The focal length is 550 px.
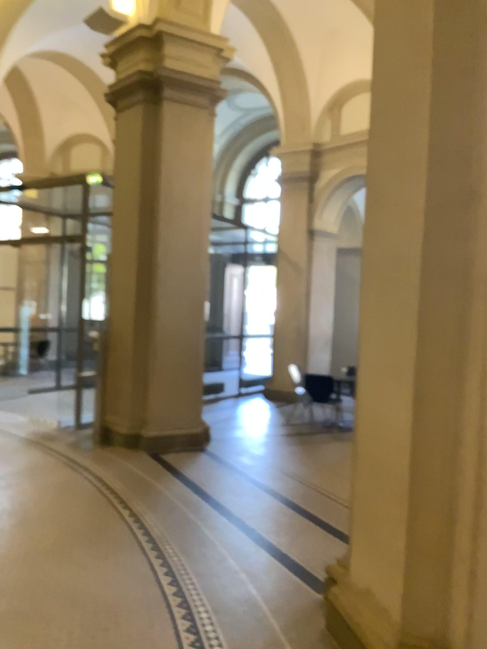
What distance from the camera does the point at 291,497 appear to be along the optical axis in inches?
185

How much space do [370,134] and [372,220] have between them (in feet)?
1.54

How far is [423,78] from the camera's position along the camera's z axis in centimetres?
229

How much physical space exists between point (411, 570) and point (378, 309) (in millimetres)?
1137

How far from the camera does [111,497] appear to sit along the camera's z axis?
449cm

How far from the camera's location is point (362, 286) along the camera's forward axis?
8.95 feet

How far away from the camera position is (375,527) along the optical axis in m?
2.54

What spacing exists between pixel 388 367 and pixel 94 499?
2955 millimetres

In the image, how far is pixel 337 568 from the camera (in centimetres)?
281

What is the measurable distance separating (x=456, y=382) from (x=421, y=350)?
0.62 feet

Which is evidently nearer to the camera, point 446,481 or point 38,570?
point 446,481

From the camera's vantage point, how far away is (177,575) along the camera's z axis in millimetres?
3260

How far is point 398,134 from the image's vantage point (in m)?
2.49

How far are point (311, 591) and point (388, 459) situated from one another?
123 cm

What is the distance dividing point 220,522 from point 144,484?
0.99 metres

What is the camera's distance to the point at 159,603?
294cm

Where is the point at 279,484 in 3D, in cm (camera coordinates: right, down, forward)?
(33, 152, 498)

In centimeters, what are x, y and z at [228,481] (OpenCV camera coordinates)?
(-13, 150, 497)

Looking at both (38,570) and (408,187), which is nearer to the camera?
(408,187)

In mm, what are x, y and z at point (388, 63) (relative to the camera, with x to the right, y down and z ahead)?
(699, -1220, 2621)
